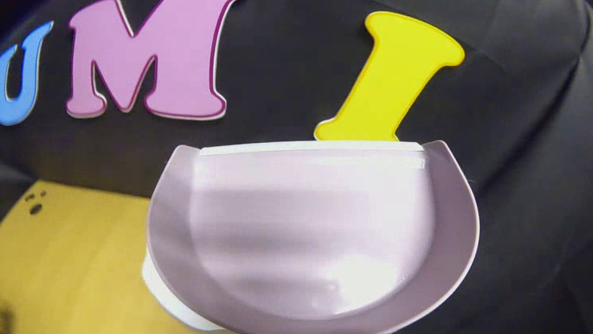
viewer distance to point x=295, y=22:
28 centimetres.
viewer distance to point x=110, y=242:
37 centimetres.
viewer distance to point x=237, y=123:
38 centimetres.
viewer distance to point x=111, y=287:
30 centimetres.
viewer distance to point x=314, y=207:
17 centimetres.
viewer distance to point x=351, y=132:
37 centimetres.
